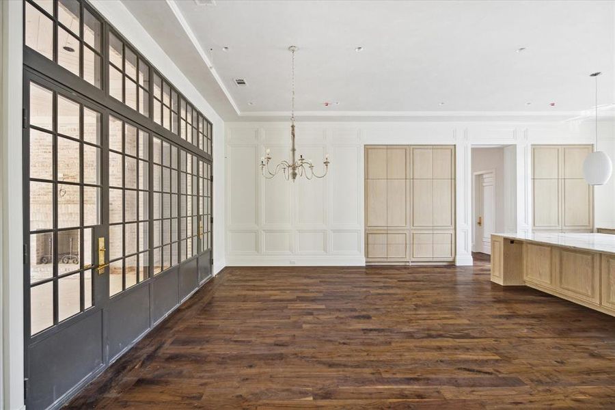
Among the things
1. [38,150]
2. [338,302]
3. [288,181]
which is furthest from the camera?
[288,181]

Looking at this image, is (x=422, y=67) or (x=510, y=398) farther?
(x=422, y=67)

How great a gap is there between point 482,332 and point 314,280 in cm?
285

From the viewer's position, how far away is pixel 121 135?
275cm

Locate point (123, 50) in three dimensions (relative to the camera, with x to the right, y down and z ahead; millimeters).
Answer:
(-1726, -1444, 2797)

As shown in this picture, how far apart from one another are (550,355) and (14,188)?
4221 millimetres

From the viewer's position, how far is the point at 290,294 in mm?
4562

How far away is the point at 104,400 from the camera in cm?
210

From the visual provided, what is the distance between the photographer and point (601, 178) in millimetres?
4691

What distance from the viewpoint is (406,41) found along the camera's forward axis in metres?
3.53

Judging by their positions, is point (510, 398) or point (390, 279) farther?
point (390, 279)

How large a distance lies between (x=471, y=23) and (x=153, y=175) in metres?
3.84

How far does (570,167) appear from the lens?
6.63 metres

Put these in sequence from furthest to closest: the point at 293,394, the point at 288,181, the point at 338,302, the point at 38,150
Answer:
the point at 288,181
the point at 338,302
the point at 293,394
the point at 38,150

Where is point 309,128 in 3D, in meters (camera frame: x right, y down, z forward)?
(0.05, -1.68, 6.59)

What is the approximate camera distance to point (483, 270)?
619 centimetres

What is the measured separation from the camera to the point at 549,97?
5.35 m

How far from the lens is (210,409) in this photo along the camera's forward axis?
2.01 m

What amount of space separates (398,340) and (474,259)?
5.50 meters

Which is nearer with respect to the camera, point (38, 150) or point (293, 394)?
point (38, 150)

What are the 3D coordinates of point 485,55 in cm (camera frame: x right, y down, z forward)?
(231, -194, 387)

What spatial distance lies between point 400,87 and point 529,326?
12.4 feet

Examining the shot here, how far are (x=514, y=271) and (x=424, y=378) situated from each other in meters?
3.60
